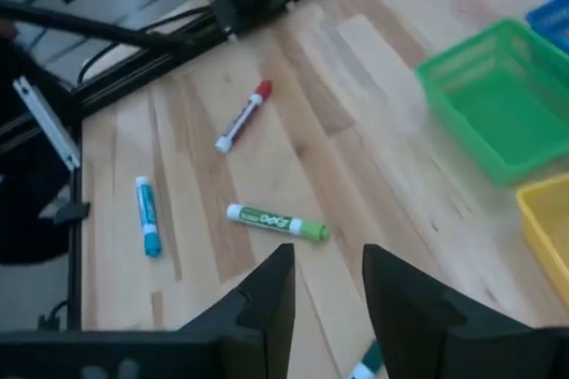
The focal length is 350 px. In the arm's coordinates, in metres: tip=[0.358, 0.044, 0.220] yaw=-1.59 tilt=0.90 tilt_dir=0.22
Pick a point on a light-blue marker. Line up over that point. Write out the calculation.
Light-blue marker: pixel (145, 192)
Where the gripper would land: (386, 340)
Offset right in the image ≈ -0.288 m
Offset up in the image ≈ 0.191 m
Image right, in the arm's axes = (cos(yaw), sin(yaw)) = (cos(-1.59), sin(-1.59)) = (-0.019, -1.000)
Image up, in the arm's axes = (-sin(yaw), cos(yaw)) = (1.000, -0.019)
Move = offset right * image right + offset up * image up = -0.288 * (-0.019, -1.000) + 0.191 * (1.000, -0.019) = (0.196, 0.284) m
New position = tip + move = (0.358, 0.044) + (0.196, 0.284) = (0.554, 0.328) m
Length of the move = sqrt(0.196^2 + 0.284^2) = 0.345 m
Lined up to begin with (within 0.02 m)? 0.345 >= 0.02, so no
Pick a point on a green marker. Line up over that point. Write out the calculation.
Green marker: pixel (311, 230)
Where the gripper would land: (386, 340)
Offset right in the image ≈ -0.061 m
Offset up in the image ≈ 0.107 m
Image right, in the arm's axes = (cos(yaw), sin(yaw)) = (cos(-1.59), sin(-1.59)) = (-0.019, -1.000)
Image up, in the arm's axes = (-sin(yaw), cos(yaw)) = (1.000, -0.019)
Move = offset right * image right + offset up * image up = -0.061 * (-0.019, -1.000) + 0.107 * (1.000, -0.019) = (0.108, 0.059) m
New position = tip + move = (0.358, 0.044) + (0.108, 0.059) = (0.466, 0.103) m
Length of the move = sqrt(0.108^2 + 0.059^2) = 0.123 m
Lined up to begin with (within 0.02 m)? 0.123 >= 0.02, so no
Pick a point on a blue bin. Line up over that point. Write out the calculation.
Blue bin: pixel (567, 16)
Where the gripper would land: (386, 340)
Offset right in the image ≈ 0.225 m
Offset up in the image ≈ 0.300 m
Image right, in the arm's axes = (cos(yaw), sin(yaw)) = (cos(-1.59), sin(-1.59)) = (-0.019, -1.000)
Image up, in the arm's axes = (-sin(yaw), cos(yaw)) = (1.000, -0.019)
Move = offset right * image right + offset up * image up = 0.225 * (-0.019, -1.000) + 0.300 * (1.000, -0.019) = (0.296, -0.231) m
New position = tip + move = (0.358, 0.044) + (0.296, -0.231) = (0.654, -0.187) m
Length of the move = sqrt(0.296^2 + (-0.231)^2) = 0.375 m
Lined up to begin with (within 0.02 m)? 0.375 >= 0.02, so no
